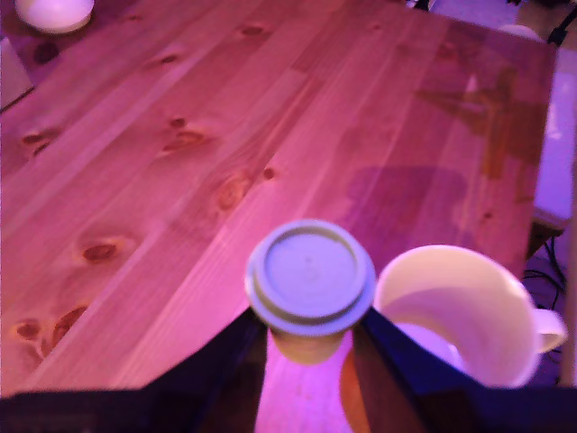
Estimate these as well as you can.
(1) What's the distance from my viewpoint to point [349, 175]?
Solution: 0.361 m
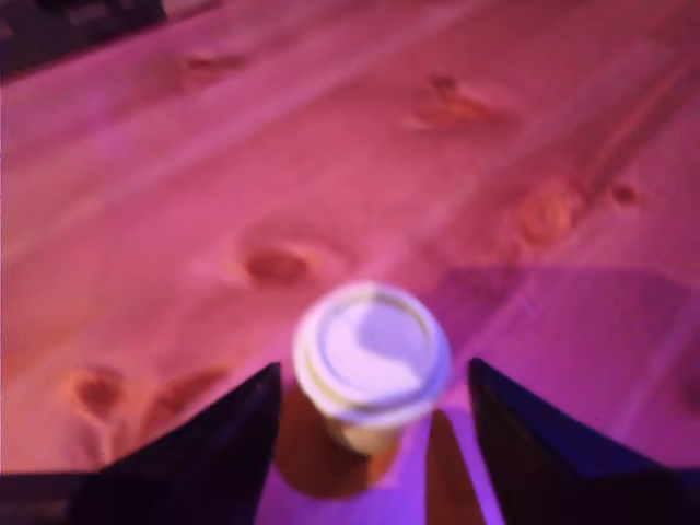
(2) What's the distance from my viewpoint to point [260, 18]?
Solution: 0.298 m
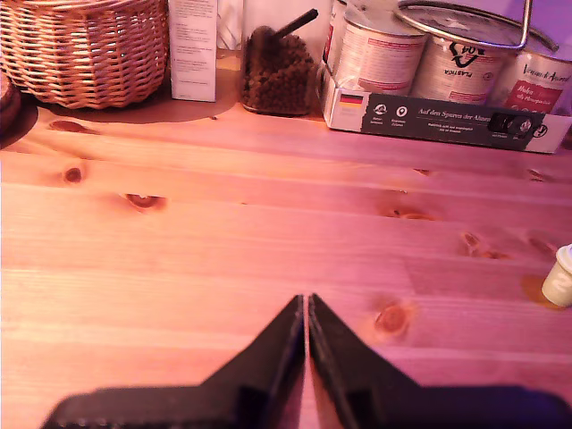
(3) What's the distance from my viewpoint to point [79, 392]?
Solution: 0.217 m
